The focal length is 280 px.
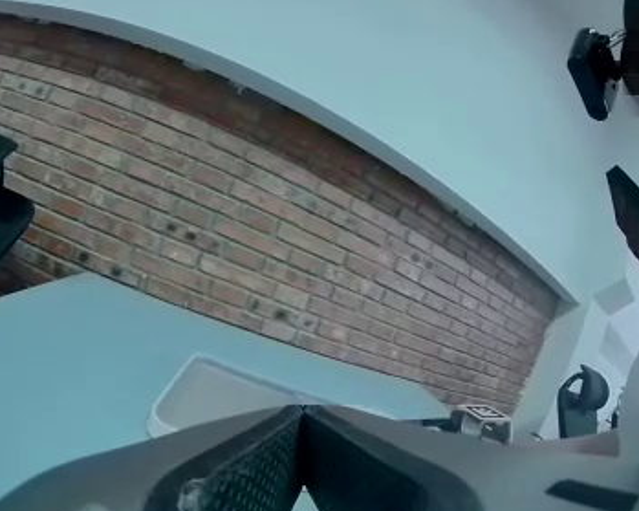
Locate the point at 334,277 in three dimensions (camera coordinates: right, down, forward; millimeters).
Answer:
(48, 72, 898)

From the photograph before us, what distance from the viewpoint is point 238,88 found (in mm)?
766

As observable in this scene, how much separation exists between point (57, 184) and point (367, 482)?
99.2cm

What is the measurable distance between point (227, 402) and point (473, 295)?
42.96 inches

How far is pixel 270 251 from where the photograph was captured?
2.712 feet

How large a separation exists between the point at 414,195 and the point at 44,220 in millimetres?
1221

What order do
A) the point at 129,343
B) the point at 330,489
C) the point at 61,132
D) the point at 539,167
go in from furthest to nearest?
the point at 539,167 → the point at 61,132 → the point at 129,343 → the point at 330,489

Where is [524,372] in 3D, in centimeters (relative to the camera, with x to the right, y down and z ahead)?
(117.5, 64.2, 131.1)

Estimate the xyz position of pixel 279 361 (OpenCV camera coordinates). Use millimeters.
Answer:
(-103, 277, 681)

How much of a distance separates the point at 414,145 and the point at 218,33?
650mm

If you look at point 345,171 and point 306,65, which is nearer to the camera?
point 306,65

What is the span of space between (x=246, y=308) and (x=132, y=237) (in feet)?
1.31

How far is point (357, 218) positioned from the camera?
91.5cm

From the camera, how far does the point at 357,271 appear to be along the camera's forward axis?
0.93 metres

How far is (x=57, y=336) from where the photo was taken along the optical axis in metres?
0.32

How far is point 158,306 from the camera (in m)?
0.67

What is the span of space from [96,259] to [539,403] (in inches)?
84.41

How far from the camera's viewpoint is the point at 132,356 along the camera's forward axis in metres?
0.39

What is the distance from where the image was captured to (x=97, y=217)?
2.148ft

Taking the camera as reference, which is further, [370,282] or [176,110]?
[370,282]

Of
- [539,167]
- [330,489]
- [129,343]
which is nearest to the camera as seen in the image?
[330,489]

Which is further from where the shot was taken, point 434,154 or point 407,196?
point 407,196

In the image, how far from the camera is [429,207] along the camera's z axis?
39.66 inches
